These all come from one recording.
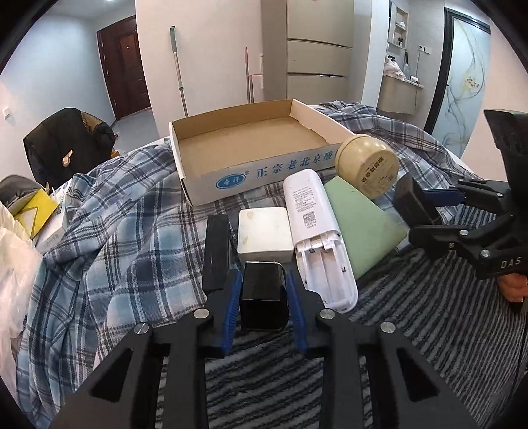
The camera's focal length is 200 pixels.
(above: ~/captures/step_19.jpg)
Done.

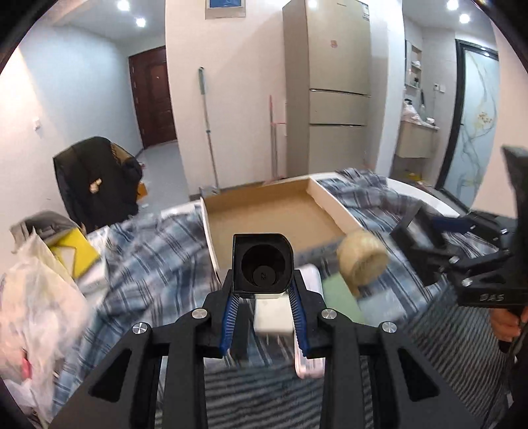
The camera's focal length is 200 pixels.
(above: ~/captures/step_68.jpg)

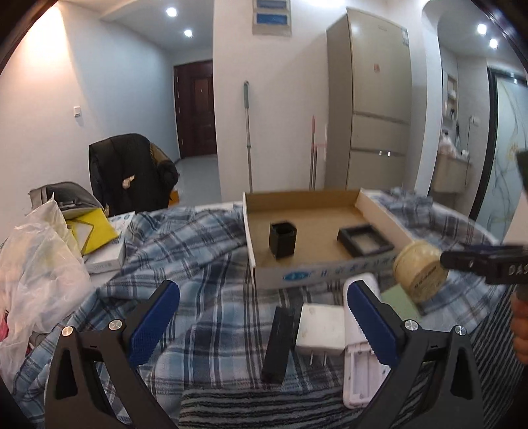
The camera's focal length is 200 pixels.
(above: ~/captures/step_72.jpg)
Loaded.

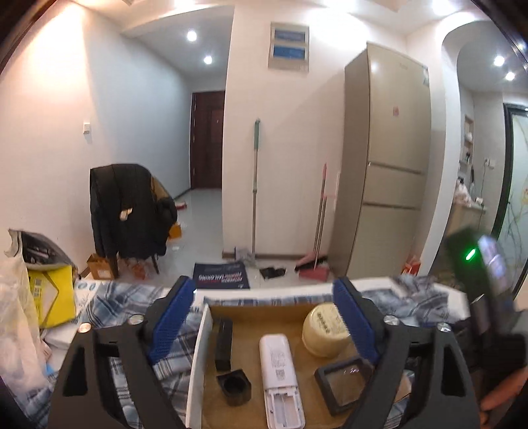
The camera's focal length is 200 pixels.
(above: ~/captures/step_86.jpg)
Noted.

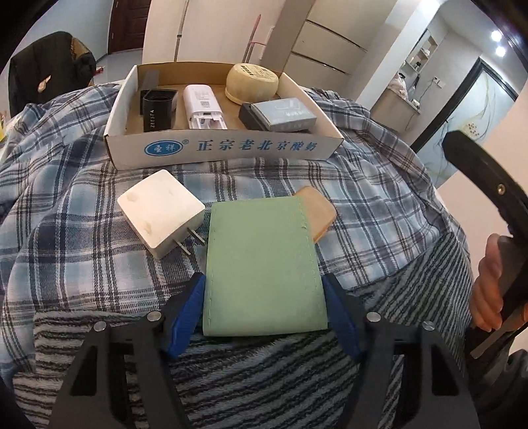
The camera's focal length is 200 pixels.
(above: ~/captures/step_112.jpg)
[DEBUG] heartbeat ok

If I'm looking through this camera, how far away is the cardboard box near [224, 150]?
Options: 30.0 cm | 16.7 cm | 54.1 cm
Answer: 16.7 cm
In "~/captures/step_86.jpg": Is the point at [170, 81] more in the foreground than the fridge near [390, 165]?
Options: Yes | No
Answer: No
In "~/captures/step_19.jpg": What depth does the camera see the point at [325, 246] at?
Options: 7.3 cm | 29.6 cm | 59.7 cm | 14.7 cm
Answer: 14.7 cm
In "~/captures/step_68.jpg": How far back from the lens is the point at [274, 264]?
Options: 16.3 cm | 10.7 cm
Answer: 10.7 cm
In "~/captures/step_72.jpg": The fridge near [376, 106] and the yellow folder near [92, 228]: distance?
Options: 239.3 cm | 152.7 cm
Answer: 152.7 cm
